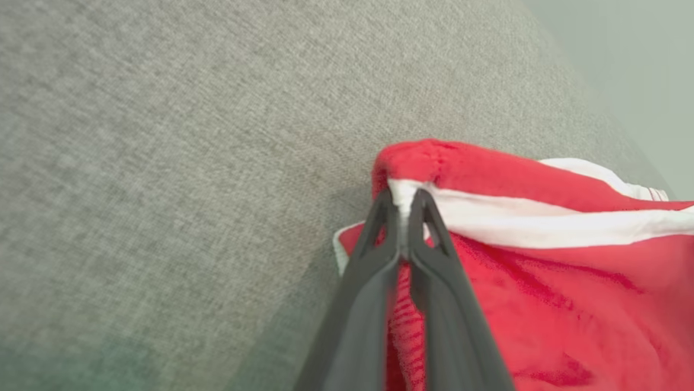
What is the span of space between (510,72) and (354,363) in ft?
0.665

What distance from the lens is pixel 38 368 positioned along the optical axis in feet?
0.258

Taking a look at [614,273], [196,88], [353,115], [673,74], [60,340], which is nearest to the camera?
[60,340]

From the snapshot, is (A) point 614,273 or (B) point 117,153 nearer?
(B) point 117,153

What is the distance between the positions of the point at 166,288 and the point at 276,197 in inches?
1.39

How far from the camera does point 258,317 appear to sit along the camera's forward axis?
0.329 feet

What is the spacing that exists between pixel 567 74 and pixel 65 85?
11.93 inches

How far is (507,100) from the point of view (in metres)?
0.195

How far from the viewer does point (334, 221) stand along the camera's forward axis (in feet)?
0.385

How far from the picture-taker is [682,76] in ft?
1.836

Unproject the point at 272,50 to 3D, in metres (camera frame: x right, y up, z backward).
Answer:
(-0.024, 0.047, -0.122)

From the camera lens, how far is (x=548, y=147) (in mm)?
205

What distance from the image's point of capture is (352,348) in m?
0.063

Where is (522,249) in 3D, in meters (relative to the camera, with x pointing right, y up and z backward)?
(0.075, -0.023, -0.151)

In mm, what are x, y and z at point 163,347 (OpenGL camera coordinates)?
(-41, -34, -89)

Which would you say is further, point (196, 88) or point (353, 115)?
point (353, 115)

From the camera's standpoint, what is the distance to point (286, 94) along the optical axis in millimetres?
120

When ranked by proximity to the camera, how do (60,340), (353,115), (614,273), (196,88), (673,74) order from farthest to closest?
(673,74), (614,273), (353,115), (196,88), (60,340)

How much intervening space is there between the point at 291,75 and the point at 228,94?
0.023m

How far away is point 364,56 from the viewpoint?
14.2 cm

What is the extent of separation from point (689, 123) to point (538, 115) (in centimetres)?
69.1

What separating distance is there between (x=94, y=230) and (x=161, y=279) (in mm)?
17

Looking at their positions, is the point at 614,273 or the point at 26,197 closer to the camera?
the point at 26,197
